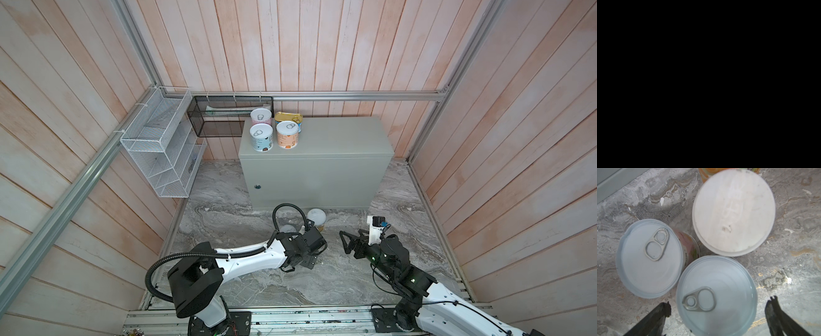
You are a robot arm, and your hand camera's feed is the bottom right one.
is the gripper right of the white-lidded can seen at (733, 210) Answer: no
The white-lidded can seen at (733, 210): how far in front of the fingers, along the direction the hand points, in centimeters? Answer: 2.1 cm
